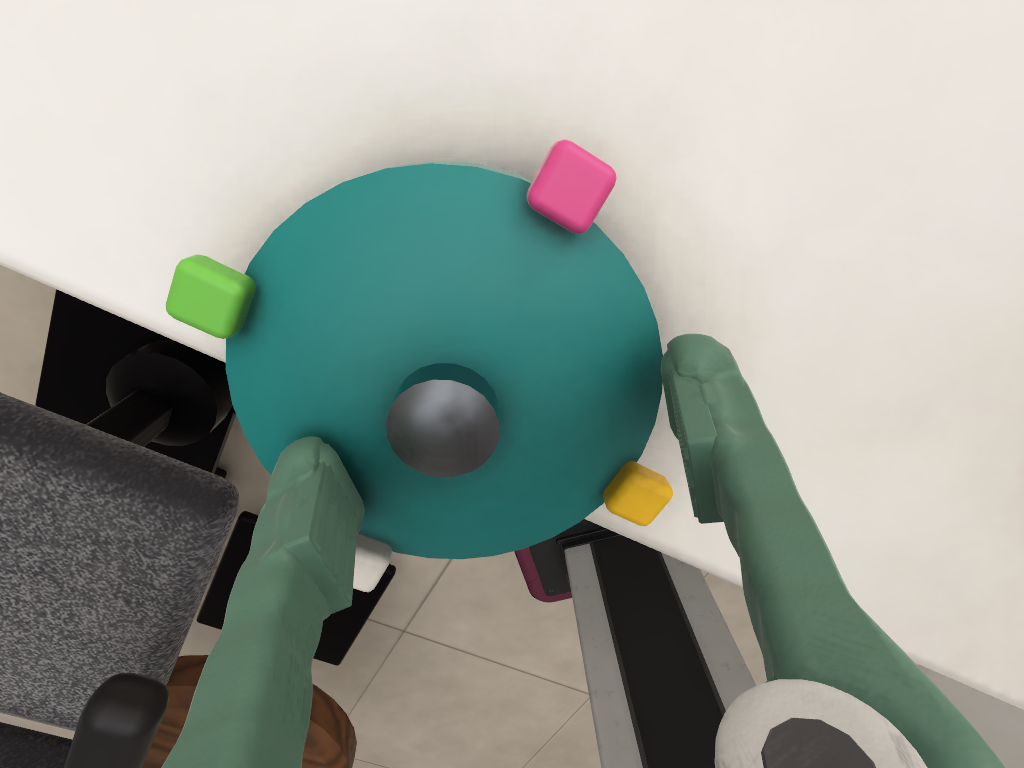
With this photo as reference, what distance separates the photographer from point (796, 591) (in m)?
0.064

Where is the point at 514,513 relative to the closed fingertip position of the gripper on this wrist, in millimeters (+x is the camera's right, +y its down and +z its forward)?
(3, 25, 15)

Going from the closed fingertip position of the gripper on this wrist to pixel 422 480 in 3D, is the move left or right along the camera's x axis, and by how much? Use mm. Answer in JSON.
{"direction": "left", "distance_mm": 23}

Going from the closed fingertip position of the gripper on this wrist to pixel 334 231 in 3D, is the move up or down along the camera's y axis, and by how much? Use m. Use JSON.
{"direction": "up", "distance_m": 0.049}

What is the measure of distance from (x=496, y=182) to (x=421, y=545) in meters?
0.109

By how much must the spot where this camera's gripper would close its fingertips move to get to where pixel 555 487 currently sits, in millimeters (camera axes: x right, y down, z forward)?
(15, 17, 11)

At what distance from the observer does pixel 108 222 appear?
0.142 meters

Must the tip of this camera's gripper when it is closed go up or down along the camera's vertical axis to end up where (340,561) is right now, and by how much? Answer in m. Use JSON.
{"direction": "down", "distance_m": 0.026}

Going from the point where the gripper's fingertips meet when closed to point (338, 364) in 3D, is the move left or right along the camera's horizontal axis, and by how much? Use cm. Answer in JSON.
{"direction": "left", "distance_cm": 4.2}

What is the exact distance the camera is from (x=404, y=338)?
0.406 ft

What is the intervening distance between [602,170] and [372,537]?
0.124m

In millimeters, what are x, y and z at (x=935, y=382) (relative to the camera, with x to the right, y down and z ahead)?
(146, -1, 172)

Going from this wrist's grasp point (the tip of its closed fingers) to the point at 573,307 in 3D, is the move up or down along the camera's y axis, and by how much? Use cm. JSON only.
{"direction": "up", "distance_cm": 3.2}

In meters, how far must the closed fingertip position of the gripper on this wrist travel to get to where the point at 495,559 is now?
1.172

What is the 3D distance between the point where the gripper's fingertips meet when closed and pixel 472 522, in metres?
0.034

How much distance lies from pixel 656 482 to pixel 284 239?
0.385ft

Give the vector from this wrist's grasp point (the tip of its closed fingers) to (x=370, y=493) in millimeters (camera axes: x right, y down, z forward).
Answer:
(-39, 18, 9)

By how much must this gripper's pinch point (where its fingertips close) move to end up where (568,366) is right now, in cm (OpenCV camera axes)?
(1.7, -1.8, -0.6)

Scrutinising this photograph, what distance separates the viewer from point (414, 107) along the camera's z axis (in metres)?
0.132

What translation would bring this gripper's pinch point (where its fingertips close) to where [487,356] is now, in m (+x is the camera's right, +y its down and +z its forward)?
(-0.004, -0.021, -0.009)
